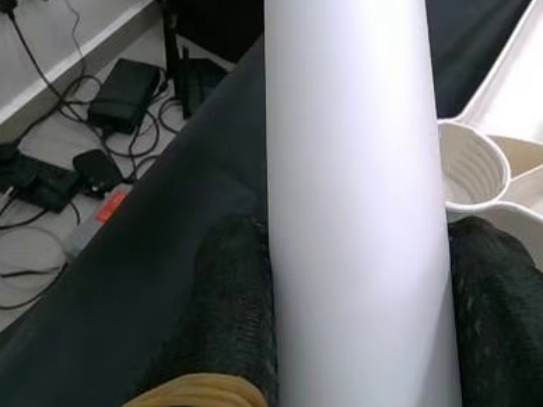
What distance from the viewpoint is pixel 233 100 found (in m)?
0.313

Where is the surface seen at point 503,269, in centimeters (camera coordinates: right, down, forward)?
(3.1, 0.9, 7.2)

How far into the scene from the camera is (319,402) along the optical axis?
7.2cm

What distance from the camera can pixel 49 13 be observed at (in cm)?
106.4

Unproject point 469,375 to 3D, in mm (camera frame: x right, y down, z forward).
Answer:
(26, 22, 71)

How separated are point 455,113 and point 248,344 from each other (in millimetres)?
296

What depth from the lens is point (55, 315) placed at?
8.75 inches

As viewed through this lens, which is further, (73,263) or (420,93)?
(73,263)

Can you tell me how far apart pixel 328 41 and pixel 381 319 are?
0.044 m

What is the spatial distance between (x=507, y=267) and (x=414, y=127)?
26 millimetres

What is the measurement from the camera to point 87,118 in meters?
1.200

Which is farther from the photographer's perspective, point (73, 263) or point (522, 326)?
point (73, 263)

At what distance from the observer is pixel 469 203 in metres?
0.235

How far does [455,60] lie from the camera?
361mm

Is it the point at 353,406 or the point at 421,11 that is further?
the point at 421,11

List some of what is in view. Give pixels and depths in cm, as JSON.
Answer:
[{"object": "socket", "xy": [473, 164], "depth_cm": 24.4}, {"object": "leg", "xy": [354, 213], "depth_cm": 7.9}]

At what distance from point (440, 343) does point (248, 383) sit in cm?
2.9

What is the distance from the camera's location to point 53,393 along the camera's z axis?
0.204 metres
